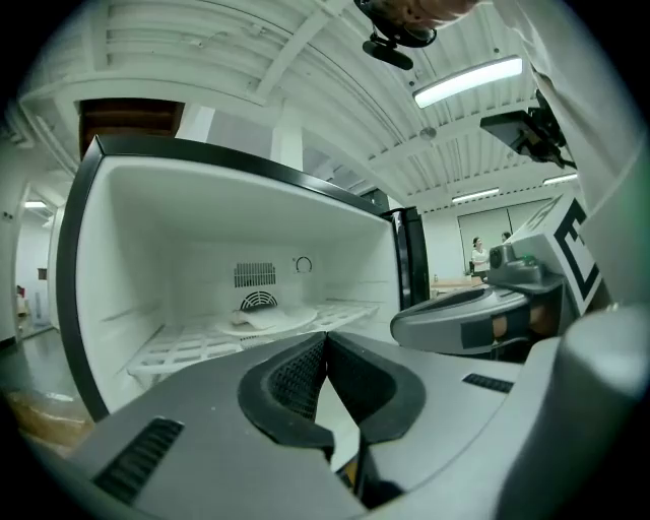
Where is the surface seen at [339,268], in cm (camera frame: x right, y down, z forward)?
(4.6, 2.7, 49.3)

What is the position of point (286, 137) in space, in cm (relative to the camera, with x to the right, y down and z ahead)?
(-51.4, -163.8, 169.8)

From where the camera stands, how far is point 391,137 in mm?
2623

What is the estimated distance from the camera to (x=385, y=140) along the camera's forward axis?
8.960ft

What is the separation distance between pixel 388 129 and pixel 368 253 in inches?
137.34

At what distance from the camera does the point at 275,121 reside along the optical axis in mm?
1757

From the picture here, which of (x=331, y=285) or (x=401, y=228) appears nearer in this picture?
(x=401, y=228)

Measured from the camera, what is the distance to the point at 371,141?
2.77 m

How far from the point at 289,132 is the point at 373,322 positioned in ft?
8.04

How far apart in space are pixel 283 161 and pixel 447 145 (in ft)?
12.87

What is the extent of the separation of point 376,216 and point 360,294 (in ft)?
0.72

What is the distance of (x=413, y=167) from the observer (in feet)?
11.78

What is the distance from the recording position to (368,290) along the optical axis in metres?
0.42

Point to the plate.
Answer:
(296, 321)

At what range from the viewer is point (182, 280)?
28.5cm

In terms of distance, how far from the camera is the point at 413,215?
0.36 m

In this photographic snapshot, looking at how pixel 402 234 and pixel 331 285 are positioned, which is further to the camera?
pixel 331 285

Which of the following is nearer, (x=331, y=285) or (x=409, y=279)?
(x=409, y=279)
